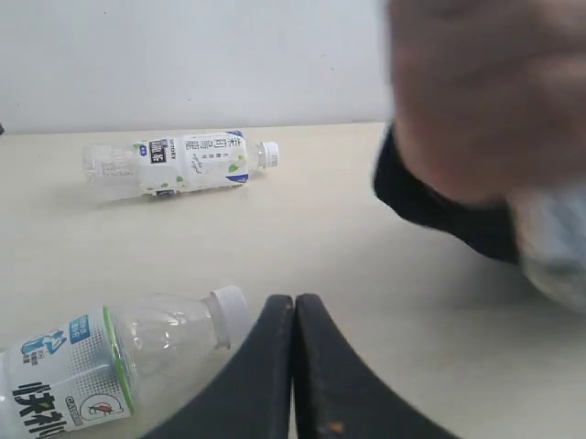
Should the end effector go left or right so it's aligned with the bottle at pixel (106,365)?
left
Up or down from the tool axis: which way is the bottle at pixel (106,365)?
down
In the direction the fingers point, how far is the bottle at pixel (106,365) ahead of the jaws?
0.10 metres
